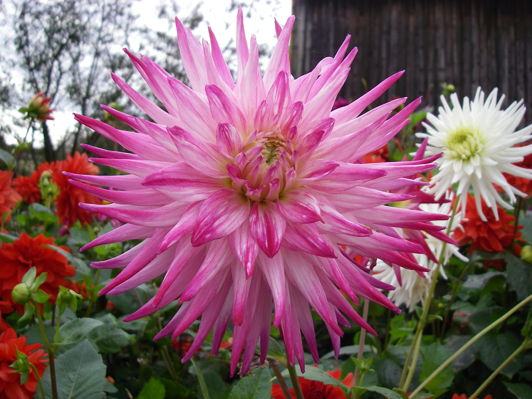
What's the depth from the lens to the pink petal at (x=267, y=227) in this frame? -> Roughly 23.6 centimeters.
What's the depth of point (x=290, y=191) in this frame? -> Roughly 25.5 centimeters.
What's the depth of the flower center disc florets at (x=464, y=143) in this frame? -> Roughly 42.6 centimeters.
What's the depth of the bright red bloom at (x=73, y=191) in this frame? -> Roughly 54.3 centimeters.
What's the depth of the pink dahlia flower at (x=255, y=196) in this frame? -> Roughly 25.0 centimeters.
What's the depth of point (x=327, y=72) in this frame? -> Roughly 26.7 centimeters.
